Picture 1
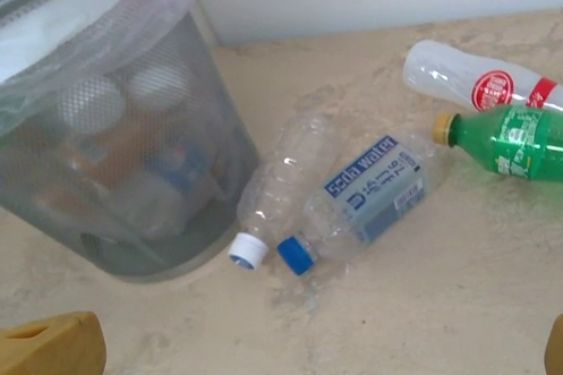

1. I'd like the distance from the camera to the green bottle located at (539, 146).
353mm.
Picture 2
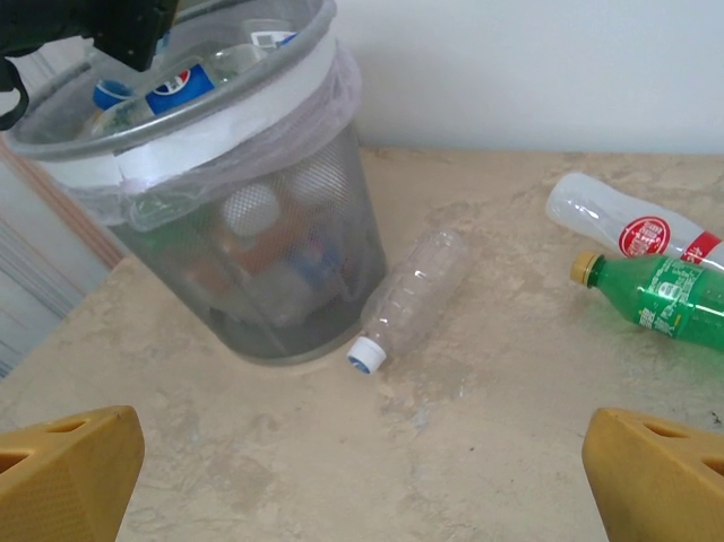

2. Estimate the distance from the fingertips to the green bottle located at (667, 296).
339mm.
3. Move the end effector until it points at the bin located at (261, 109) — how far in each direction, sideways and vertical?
63mm left; 37mm up.
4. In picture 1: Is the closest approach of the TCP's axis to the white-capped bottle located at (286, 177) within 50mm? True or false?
False.
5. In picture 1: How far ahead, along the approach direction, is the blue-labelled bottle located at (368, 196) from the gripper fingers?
253mm.
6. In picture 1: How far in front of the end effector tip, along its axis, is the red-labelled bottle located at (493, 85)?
344mm.
